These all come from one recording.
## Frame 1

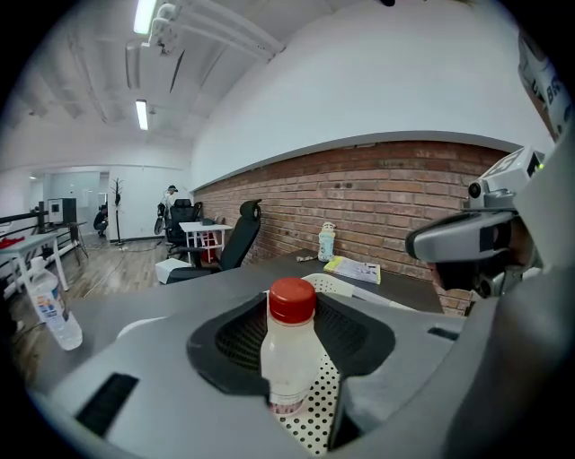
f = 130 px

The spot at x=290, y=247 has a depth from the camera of 1.08 m.
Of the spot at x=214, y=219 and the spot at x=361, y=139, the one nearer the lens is the spot at x=361, y=139.
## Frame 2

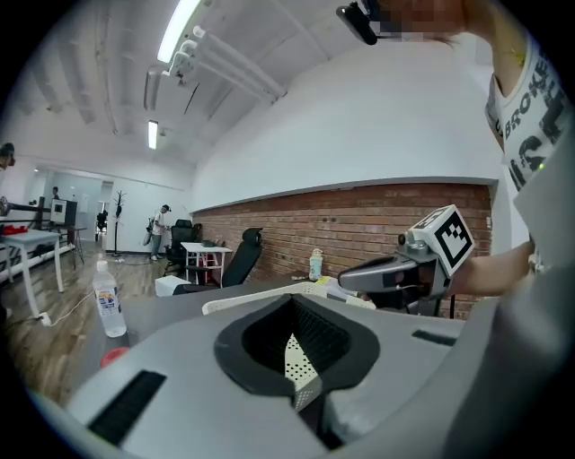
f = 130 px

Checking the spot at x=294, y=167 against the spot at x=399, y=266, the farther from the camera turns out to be the spot at x=294, y=167.
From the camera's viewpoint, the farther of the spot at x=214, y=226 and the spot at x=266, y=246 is the spot at x=214, y=226.
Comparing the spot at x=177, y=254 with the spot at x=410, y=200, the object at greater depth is the spot at x=177, y=254.
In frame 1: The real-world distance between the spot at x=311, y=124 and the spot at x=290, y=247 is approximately 0.89 m.
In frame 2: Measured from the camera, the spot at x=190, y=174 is 3.86 m away.
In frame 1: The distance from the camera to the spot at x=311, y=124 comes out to 0.72 m.
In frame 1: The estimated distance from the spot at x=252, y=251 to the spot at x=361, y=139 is 1.39 m.
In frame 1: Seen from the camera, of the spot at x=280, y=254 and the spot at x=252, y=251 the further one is the spot at x=252, y=251.
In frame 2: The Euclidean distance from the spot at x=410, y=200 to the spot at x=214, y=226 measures 2.86 m.
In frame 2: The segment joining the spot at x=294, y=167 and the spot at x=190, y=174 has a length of 4.53 m.
